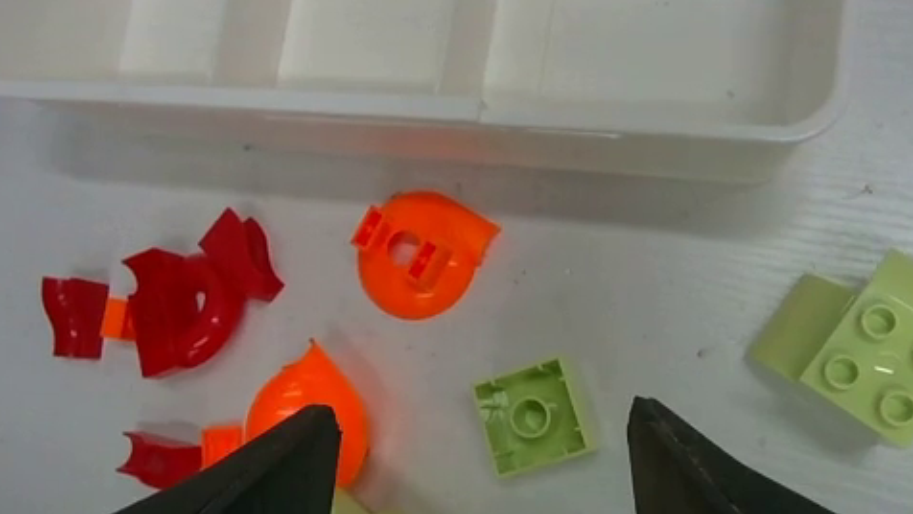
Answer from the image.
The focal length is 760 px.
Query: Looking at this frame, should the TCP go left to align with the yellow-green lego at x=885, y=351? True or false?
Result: false
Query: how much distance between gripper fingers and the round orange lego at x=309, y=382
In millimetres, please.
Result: The gap is 131 mm.
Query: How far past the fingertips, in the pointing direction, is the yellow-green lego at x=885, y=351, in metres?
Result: Roughly 0.037 m ahead of the tips.
